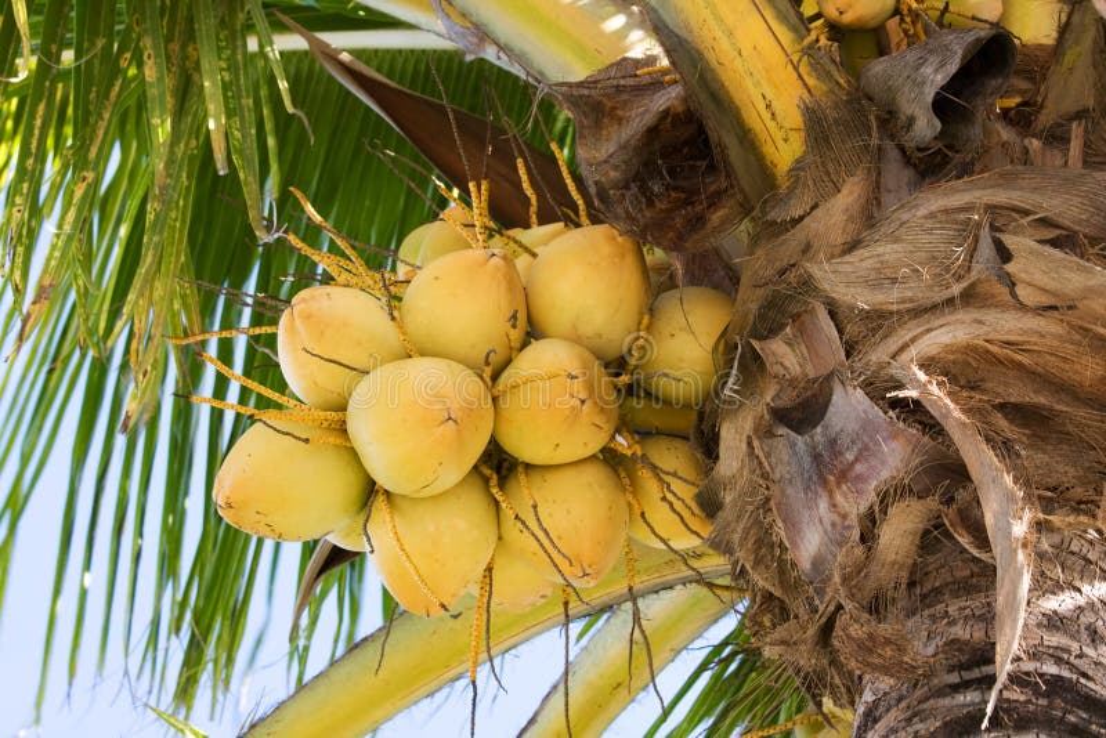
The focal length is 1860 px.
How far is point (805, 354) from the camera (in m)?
2.374
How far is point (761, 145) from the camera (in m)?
2.524
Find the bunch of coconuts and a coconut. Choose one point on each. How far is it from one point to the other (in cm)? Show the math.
Bunch of coconuts: pixel (484, 413), depth ≈ 246.2 cm
Coconut: pixel (289, 483), depth ≈ 244.7 cm
Difference across the image ≈ 27.1 cm
Depth difference = 246.2 - 244.7 = 1.5 cm
Distance = sqrt(difference across the image^2 + depth difference^2) = sqrt(27.1^2 + 1.5^2) = 27.1 cm
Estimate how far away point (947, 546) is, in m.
2.276
